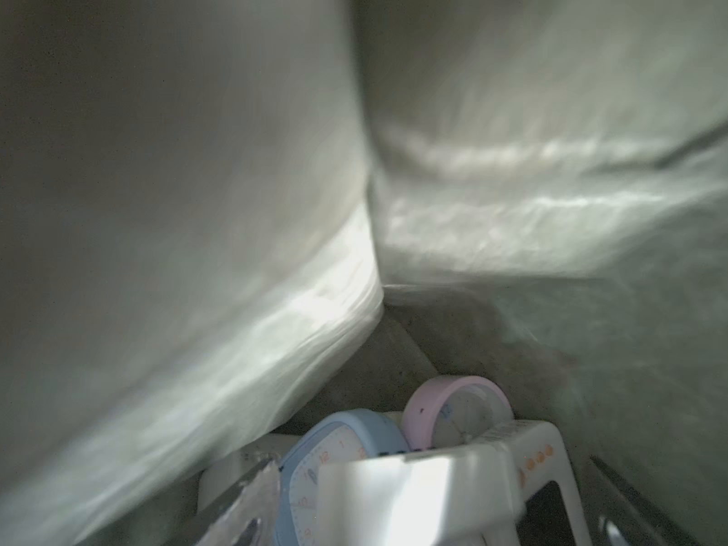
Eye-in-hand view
how far away is the spot at (249, 527) from the camera in this shot
Report lengths in meters. Answer in JSON.

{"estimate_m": 0.073}

What's the range from the camera to the spot at (578, 456) (meters)? Answer in JSON.

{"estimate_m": 0.146}

The spot at (255, 525) is further than the spot at (699, 101) by how much (meters)? Answer in JSON.

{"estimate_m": 0.037}

Which has the larger distance to the camera, the spot at (582, 474) or the spot at (565, 501)? Answer in JSON.

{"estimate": "spot at (565, 501)"}

Guess how far the spot at (620, 489) is from the lens. Report lengths in meters. Answer in JSON.

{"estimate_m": 0.065}

Between the spot at (578, 456) and the spot at (582, 474), what's the distance (meters)? Answer in JSON.

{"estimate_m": 0.098}

How far apart are the spot at (249, 527) and the spot at (620, 489) in real space, point to point (meters)? Answer in JSON.

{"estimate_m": 0.089}

